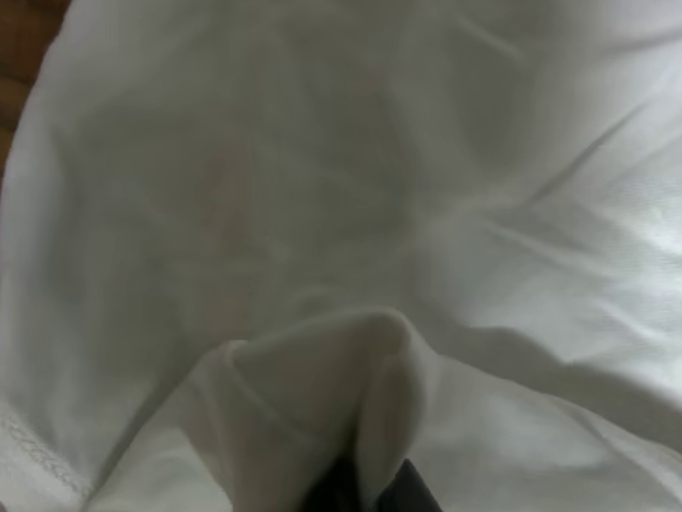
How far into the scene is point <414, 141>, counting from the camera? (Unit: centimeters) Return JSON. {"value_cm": 11.6}
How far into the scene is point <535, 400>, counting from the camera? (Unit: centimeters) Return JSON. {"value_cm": 13.0}
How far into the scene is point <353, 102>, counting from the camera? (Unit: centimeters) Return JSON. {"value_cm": 11.3}
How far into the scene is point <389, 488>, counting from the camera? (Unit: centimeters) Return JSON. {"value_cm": 7.8}
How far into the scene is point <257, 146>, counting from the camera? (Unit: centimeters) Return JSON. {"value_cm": 11.1}
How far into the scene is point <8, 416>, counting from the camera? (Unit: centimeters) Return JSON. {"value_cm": 10.9}
